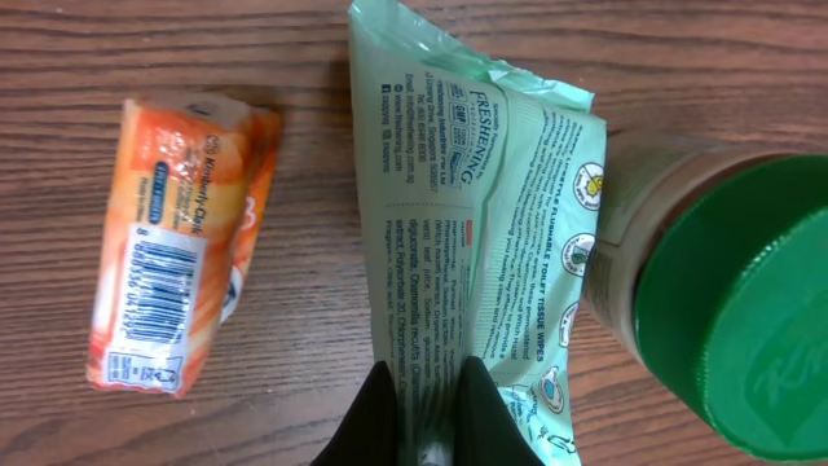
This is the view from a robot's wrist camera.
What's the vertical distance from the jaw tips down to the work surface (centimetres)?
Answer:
The drop is 6.8 centimetres.
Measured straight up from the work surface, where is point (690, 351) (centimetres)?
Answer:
It's 8.0 centimetres up.
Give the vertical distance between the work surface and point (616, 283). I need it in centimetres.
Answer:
Its height is 5.4 centimetres.
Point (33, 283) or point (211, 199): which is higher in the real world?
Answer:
Point (211, 199) is higher.
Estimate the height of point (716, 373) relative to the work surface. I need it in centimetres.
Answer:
It's 8.3 centimetres up.
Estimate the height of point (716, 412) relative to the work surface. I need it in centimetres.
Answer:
Its height is 8.3 centimetres.
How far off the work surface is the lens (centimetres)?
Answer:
The camera is at 14.6 centimetres.
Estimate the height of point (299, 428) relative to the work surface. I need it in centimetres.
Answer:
It's 0.0 centimetres up.
